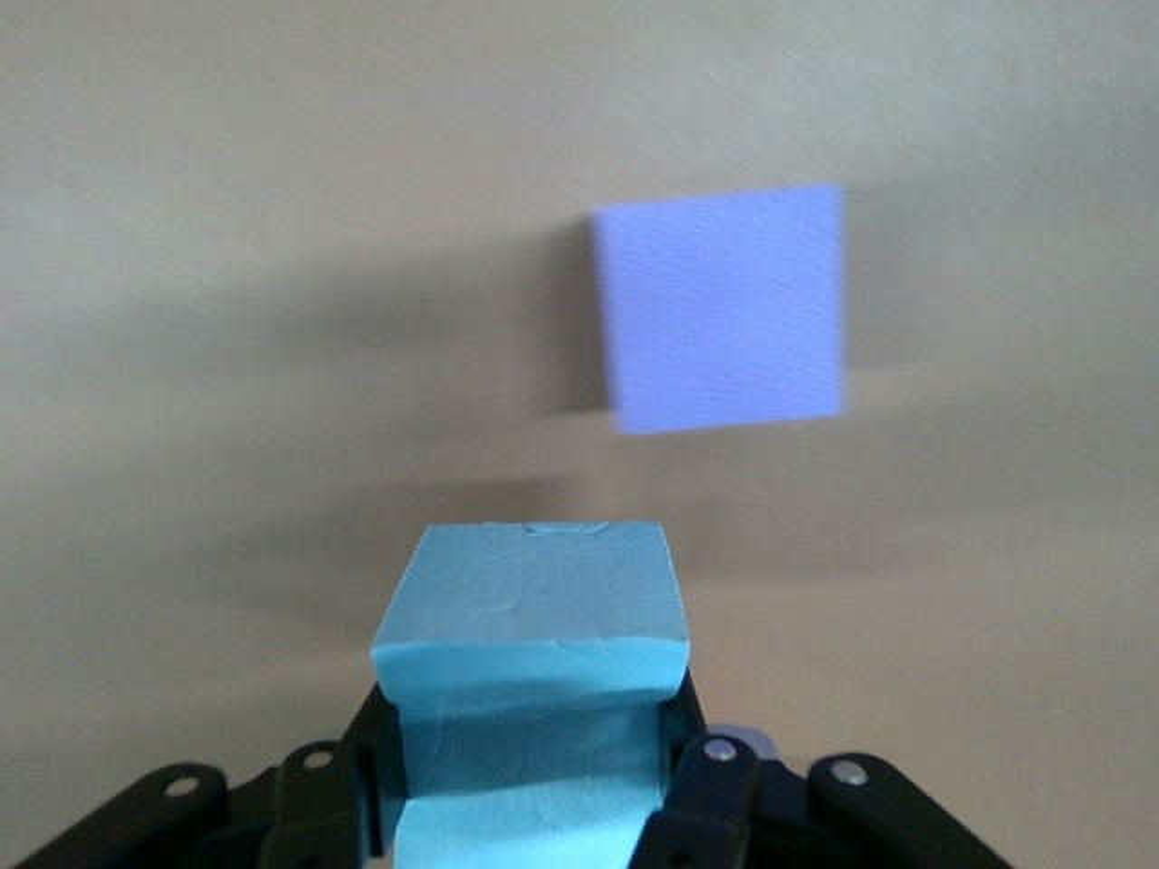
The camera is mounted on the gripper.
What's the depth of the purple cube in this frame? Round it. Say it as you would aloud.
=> seventeen centimetres
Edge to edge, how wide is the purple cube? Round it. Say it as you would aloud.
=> six centimetres
